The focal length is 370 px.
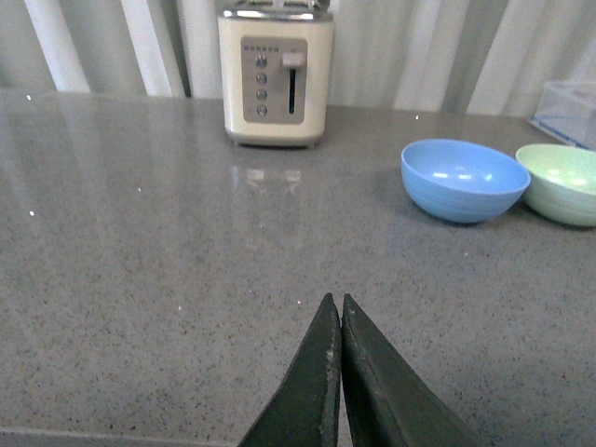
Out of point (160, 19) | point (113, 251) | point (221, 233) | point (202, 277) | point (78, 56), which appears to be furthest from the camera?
point (78, 56)

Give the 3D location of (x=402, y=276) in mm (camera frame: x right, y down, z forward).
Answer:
(92, 41, 326)

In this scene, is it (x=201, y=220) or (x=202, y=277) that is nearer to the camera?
(x=202, y=277)

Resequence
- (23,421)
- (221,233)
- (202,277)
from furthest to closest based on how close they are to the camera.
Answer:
(221,233) > (202,277) > (23,421)

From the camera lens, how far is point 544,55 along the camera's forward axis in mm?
705

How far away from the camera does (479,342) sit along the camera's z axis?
0.267 meters

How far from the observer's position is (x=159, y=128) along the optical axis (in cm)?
62.6

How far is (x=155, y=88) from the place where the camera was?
2.489 feet

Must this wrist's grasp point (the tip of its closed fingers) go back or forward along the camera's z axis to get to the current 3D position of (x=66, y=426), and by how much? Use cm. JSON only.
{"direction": "forward", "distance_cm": 10.6}

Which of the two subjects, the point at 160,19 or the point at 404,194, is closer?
the point at 404,194

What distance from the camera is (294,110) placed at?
0.504 m

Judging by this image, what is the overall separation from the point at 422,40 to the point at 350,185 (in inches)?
15.63

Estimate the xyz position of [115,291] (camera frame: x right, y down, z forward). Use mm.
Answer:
(-146, 50, 297)

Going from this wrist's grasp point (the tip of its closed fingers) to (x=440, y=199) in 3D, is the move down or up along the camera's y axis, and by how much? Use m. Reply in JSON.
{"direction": "up", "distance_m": 0.050}

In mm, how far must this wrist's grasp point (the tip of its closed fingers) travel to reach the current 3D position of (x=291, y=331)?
176

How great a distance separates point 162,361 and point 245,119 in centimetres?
36.1

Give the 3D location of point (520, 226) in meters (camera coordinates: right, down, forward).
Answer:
(0.242, -0.002, 0.402)

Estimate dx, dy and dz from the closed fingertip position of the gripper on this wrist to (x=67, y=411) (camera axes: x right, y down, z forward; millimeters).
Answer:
(-143, 85, 113)

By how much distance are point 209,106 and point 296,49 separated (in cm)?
32.3

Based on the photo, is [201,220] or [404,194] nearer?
[201,220]

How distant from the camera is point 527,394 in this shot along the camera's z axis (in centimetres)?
23.4

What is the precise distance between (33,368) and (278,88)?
1.306 feet

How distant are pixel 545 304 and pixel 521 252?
72 millimetres

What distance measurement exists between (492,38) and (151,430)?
810mm

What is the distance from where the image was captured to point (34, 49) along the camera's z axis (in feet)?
2.430

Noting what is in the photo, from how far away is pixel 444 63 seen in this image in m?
0.707

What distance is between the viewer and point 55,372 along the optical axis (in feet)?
0.770
